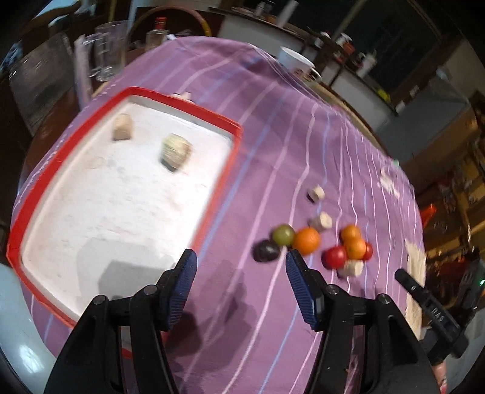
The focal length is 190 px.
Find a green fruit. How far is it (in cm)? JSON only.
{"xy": [283, 234], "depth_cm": 20.6}
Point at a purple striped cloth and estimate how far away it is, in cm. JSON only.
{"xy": [241, 338], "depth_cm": 15.5}
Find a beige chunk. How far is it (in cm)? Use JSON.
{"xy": [123, 122], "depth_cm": 18.4}
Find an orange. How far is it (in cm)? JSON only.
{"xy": [305, 242], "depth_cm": 20.2}
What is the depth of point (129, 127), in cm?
19.5
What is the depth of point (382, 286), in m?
0.255
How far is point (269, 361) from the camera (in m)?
0.150
